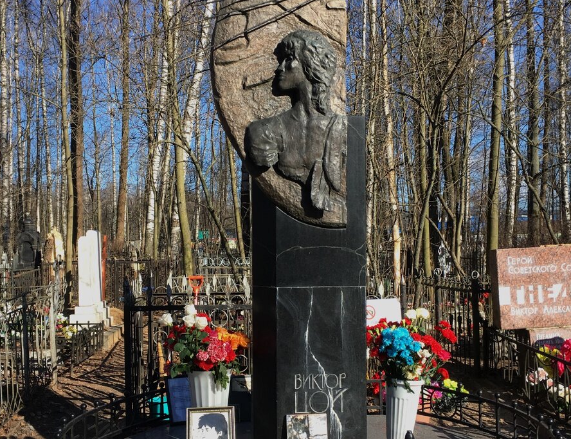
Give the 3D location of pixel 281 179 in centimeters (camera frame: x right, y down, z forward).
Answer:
(-3, -28, 454)

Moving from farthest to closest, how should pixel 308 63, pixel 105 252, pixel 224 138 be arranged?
pixel 224 138 → pixel 105 252 → pixel 308 63

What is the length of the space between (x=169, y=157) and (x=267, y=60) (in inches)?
651

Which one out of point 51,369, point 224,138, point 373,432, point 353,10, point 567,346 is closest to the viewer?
point 373,432

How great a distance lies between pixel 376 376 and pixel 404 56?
248 inches

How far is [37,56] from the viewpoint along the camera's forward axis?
78.5ft

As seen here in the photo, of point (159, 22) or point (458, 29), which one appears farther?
point (159, 22)

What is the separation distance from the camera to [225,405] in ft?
16.9

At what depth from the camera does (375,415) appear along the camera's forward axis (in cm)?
630

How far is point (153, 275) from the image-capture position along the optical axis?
54.2 ft

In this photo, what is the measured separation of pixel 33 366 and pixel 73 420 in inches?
189

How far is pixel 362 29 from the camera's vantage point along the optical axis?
39.3 feet

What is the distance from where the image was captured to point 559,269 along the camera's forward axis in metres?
8.31

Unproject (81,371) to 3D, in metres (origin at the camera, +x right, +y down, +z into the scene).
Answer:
(-3.28, 2.45, 10.17)

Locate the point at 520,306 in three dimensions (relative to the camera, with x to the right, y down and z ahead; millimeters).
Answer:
(3056, 1126, 8249)

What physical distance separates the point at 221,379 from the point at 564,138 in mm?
14862

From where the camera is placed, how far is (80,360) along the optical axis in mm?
10795

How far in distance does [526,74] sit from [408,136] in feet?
8.81

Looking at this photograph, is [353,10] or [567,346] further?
[353,10]

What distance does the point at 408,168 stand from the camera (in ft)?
42.9

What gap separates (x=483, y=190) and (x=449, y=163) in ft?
26.6

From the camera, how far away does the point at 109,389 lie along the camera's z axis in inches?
359

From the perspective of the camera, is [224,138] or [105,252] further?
[224,138]
